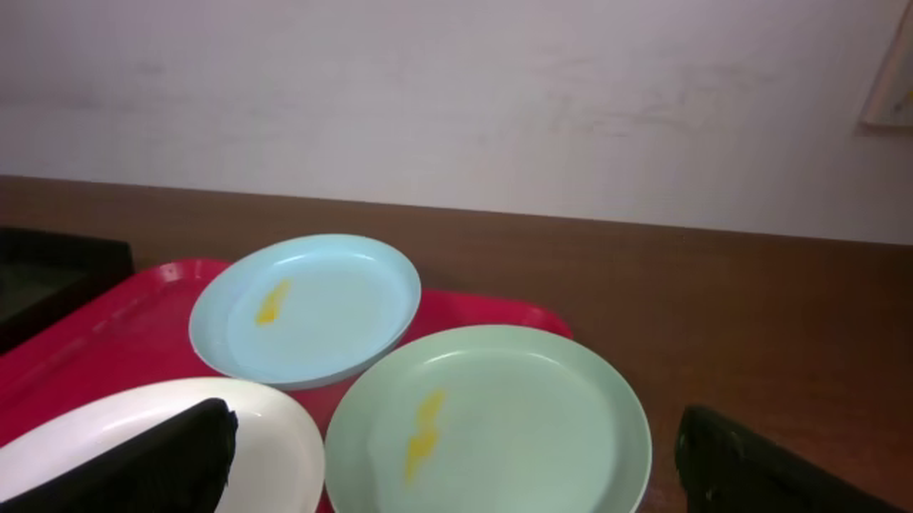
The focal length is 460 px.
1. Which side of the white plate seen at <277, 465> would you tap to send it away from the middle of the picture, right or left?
right
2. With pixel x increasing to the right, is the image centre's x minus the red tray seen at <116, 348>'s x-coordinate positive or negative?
positive
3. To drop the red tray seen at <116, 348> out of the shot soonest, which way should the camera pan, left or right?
right
